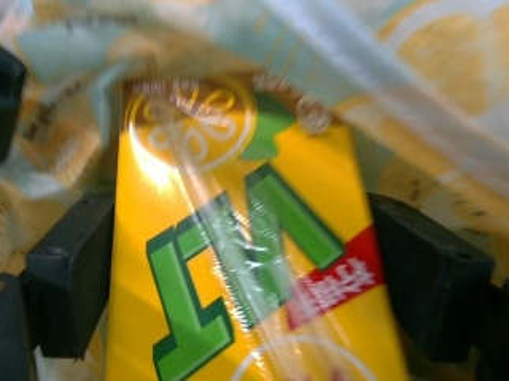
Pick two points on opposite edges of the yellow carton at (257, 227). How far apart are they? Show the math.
Actual size ≈ 5.7 cm
Opposite edges: (115, 227), (369, 227)
Size in the image = 369 - 115 = 254 px
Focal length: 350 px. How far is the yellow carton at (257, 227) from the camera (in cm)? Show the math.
Distance = focal length · actual size / size in the image = 350 · 5.7 / 254 = 7.9 cm
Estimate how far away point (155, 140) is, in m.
0.097
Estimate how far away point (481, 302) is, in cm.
6.4
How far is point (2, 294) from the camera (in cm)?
5.8
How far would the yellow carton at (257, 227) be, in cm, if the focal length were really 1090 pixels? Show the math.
Distance = focal length · actual size / size in the image = 1090 · 5.7 / 254 = 24.5 cm
